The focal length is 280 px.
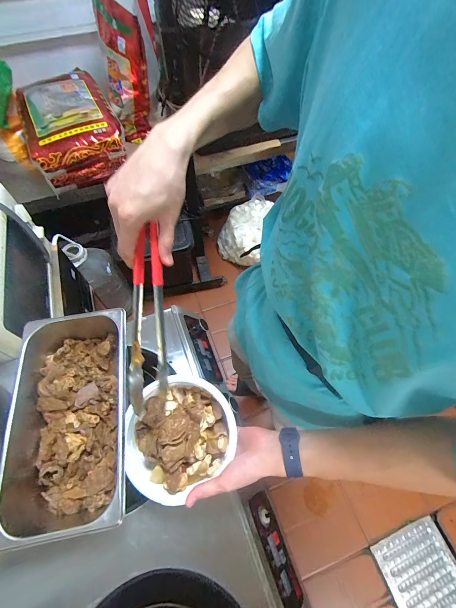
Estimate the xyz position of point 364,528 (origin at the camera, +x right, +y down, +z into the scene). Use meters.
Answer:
(0.567, 0.933, 1.175)

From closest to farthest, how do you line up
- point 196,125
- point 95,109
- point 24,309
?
point 196,125 → point 24,309 → point 95,109

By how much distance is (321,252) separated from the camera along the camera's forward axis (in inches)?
9.87

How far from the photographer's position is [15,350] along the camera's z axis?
553mm

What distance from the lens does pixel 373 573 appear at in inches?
43.11

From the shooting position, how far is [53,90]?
1286 millimetres

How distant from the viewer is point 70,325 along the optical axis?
0.52 m

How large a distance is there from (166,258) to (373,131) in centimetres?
25.1

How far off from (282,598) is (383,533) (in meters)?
1.07

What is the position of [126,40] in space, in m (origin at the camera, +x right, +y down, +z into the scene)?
(-0.402, -1.041, 1.117)

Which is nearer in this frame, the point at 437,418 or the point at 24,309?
the point at 437,418

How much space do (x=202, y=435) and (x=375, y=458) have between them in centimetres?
23.2

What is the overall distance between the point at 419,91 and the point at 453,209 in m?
0.07

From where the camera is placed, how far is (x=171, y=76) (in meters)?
0.85

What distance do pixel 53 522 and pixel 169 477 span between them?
0.656 ft

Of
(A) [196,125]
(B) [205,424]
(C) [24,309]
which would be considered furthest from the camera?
(C) [24,309]

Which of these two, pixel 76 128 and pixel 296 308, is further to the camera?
pixel 76 128

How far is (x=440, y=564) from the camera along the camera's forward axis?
1.11 m

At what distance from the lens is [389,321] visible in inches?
9.05

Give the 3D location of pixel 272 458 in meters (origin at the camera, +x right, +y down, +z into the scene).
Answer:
(0.059, 0.206, 0.376)

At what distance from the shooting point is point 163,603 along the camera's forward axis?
1.312 feet

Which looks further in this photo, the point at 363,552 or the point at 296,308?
the point at 363,552

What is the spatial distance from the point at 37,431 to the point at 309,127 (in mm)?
575
